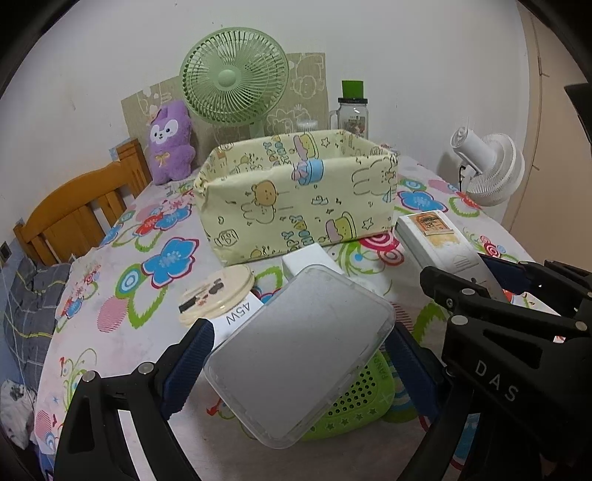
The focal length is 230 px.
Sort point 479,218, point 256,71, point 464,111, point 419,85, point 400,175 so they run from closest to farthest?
point 479,218 → point 256,71 → point 400,175 → point 419,85 → point 464,111

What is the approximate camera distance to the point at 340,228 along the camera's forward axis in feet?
0.757

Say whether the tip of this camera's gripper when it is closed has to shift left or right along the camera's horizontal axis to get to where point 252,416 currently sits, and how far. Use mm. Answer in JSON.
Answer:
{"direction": "left", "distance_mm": 18}

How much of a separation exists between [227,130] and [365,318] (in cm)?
62.5

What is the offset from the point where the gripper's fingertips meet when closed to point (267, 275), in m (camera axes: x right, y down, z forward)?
(-0.030, -0.018, 0.096)

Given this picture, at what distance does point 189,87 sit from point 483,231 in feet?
1.846

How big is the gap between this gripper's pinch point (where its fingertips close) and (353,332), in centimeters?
4.3

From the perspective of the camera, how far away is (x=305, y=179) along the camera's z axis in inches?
7.29

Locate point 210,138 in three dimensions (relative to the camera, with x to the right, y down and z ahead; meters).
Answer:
(-0.246, -0.338, 0.544)

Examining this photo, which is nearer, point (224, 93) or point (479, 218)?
point (479, 218)

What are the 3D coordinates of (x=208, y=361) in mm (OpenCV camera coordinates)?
(-43, 49, 95)

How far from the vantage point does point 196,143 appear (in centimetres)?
54.4

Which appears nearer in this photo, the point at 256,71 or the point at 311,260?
the point at 311,260

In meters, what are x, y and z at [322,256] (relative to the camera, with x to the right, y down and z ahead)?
(0.021, -0.002, 0.204)

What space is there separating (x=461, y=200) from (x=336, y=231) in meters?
0.269

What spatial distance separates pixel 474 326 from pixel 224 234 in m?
0.204

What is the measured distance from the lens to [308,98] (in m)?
0.519

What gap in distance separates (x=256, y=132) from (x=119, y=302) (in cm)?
44.1

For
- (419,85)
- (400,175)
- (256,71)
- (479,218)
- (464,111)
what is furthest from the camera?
(464,111)

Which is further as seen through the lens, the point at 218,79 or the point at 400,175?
the point at 400,175

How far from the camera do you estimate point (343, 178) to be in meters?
0.192

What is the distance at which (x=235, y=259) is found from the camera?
0.233 metres

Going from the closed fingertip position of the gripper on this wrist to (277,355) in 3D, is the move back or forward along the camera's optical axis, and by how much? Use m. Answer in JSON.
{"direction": "back", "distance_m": 0.037}

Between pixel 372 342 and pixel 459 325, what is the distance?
0.039 m

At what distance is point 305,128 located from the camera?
1.666 ft

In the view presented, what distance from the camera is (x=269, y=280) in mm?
221

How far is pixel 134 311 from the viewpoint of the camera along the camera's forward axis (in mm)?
202
